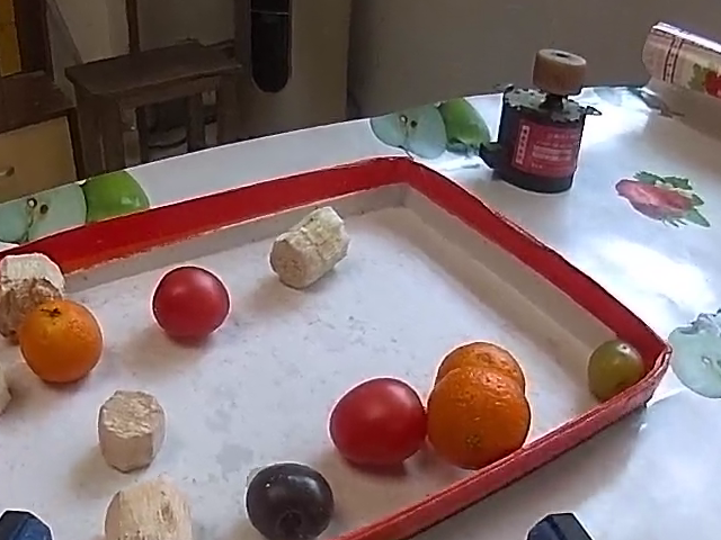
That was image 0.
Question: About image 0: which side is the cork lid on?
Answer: right

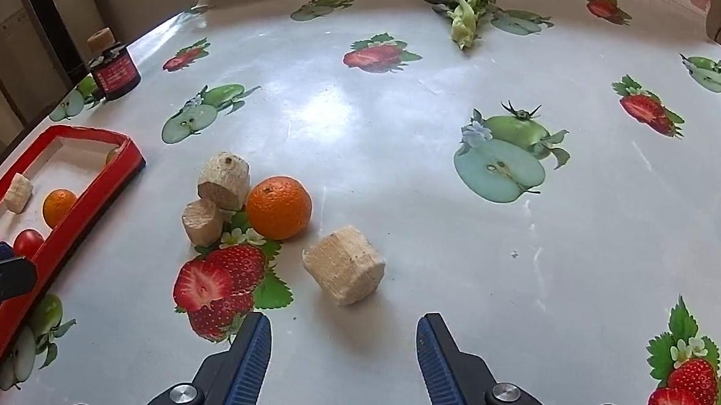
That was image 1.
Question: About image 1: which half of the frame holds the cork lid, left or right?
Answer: left

